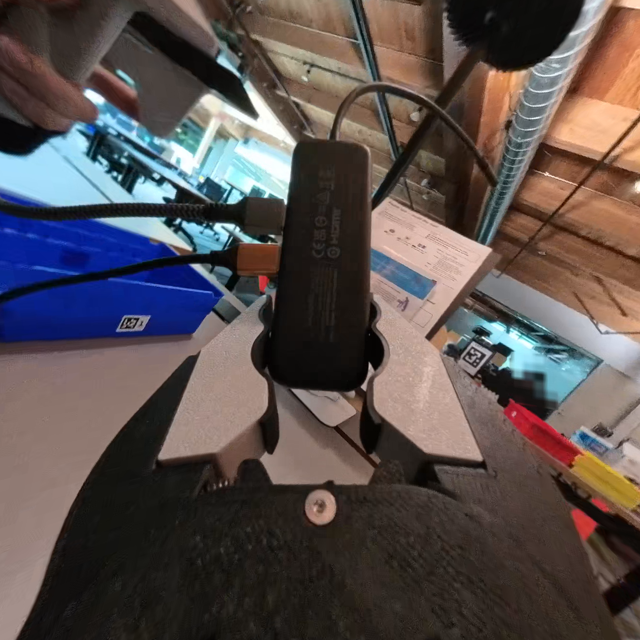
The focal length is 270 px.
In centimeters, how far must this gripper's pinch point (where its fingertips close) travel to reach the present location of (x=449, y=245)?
56.6

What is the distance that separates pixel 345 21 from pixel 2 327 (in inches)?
189.78

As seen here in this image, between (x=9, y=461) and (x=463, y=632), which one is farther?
(x=9, y=461)

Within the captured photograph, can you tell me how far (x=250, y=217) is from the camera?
0.387 feet

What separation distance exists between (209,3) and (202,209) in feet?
21.245

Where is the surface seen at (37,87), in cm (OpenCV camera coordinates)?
(-14.8, -12.2, 14.1)

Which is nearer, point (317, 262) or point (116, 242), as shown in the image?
point (317, 262)

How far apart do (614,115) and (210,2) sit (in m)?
5.547

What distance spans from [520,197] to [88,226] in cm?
477.8

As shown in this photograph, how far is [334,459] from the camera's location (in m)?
0.451

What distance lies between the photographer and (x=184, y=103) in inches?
6.94

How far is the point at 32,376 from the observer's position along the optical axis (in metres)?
0.283

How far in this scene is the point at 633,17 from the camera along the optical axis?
6.056 feet

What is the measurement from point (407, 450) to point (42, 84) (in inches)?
9.37

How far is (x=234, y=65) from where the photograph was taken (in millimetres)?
4252

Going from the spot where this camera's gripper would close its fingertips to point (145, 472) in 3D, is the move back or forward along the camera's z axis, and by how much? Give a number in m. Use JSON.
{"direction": "back", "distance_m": 0.094}

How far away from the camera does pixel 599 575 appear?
2324mm

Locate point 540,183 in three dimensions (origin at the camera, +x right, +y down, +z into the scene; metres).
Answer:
(2.944, -1.820, 3.579)

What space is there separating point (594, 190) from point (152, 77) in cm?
493.7

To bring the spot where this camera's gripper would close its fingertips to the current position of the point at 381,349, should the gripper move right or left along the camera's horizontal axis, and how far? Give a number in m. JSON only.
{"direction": "right", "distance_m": 0.022}

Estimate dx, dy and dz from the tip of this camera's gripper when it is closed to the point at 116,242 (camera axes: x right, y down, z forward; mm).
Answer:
(-384, -132, 353)

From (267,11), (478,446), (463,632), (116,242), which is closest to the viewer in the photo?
(463,632)

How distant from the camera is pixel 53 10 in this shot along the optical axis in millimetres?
119

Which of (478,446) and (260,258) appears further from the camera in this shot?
(260,258)

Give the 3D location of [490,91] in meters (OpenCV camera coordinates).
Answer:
(1.456, -1.955, 2.297)

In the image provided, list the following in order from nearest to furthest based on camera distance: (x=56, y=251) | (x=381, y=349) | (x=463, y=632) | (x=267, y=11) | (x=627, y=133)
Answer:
(x=463, y=632) < (x=381, y=349) < (x=56, y=251) < (x=627, y=133) < (x=267, y=11)

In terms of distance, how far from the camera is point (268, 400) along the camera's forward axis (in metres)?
0.075
